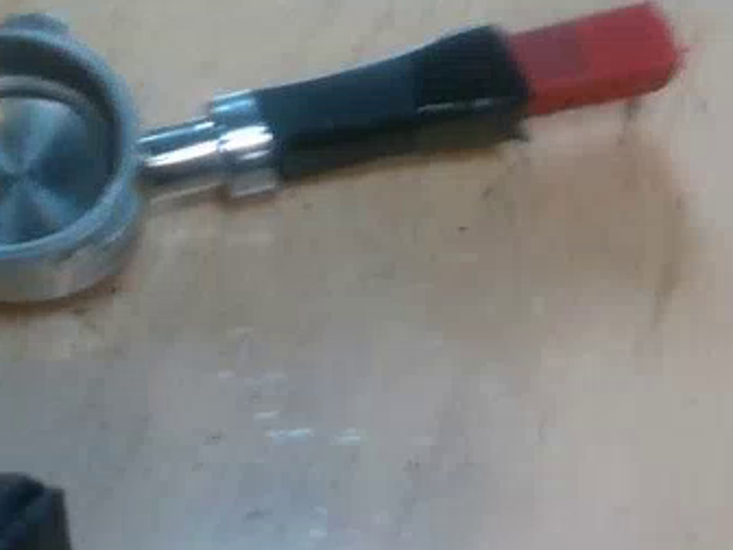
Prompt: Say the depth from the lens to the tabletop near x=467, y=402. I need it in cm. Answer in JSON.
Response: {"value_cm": 33}

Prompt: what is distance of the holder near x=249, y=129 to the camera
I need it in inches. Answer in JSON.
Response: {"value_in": 13}

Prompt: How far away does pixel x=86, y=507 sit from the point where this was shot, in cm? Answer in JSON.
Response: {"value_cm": 30}

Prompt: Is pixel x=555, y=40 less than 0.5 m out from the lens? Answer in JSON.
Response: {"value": true}

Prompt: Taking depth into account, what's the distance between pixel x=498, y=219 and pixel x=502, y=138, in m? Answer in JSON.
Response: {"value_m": 0.02}

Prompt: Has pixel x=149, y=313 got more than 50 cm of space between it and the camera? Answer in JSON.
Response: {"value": false}

